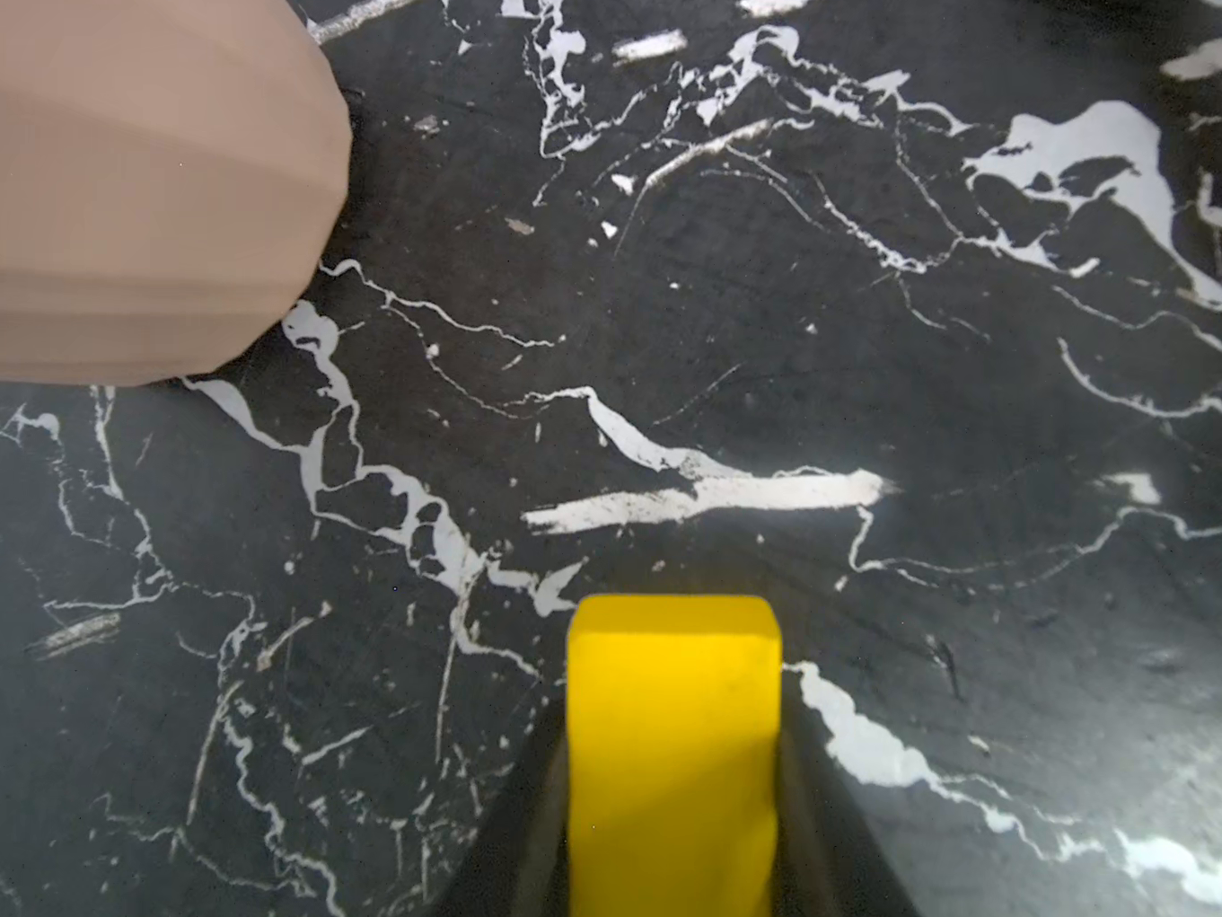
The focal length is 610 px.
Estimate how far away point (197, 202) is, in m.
0.118
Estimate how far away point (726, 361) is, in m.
0.138
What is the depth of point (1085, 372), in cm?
12.4
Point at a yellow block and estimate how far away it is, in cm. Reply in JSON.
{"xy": [674, 661], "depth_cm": 8.0}
